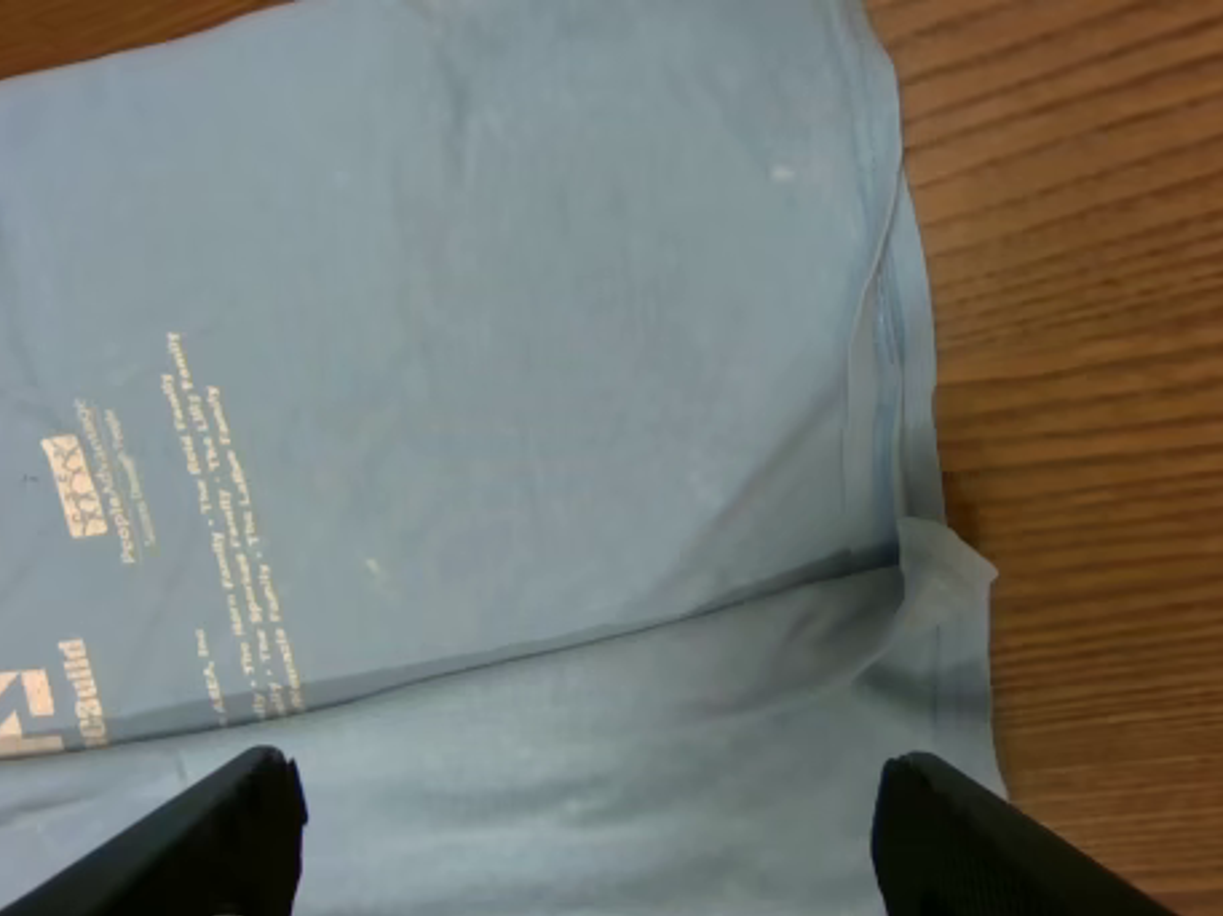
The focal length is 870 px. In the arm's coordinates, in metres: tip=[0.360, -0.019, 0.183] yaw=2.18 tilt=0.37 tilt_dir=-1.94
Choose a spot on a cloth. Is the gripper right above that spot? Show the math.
Cloth: at (335, 344)
Going straight down, the gripper lands at: (716, 513)
Offset right in the image: about -0.135 m
Offset up in the image: about 0.055 m
Image right, in the arm's axes = (cos(yaw), sin(yaw)) = (cos(2.18), sin(2.18)) = (-0.572, 0.820)
Image up, in the arm's axes = (-sin(yaw), cos(yaw)) = (-0.820, -0.572)
Move = offset right * image right + offset up * image up = -0.135 * (-0.572, 0.820) + 0.055 * (-0.820, -0.572) = (0.032, -0.142) m
Goal = tip + move = (0.360, -0.019) + (0.032, -0.142) = (0.392, -0.161) m
Distance to move = sqrt(0.032^2 + (-0.142)^2) = 0.146 m
Lined up (within 0.02 m)? 0.146 >= 0.02, so no
